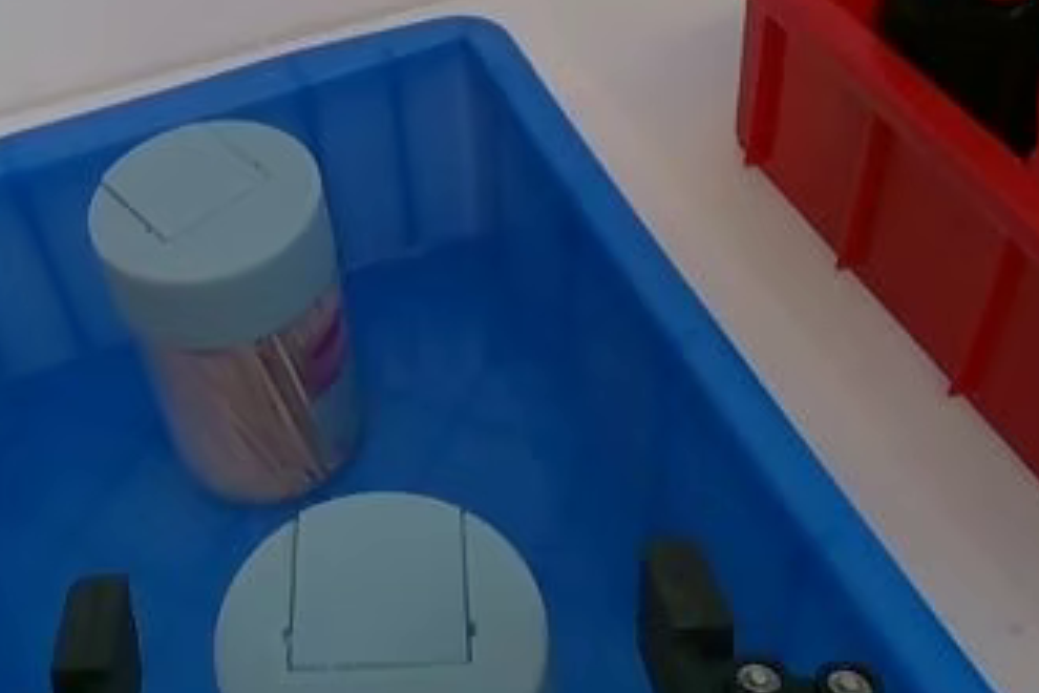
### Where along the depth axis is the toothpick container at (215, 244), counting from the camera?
23.9 cm

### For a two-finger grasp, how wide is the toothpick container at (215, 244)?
4.1 cm

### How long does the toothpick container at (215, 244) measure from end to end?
8.5 cm

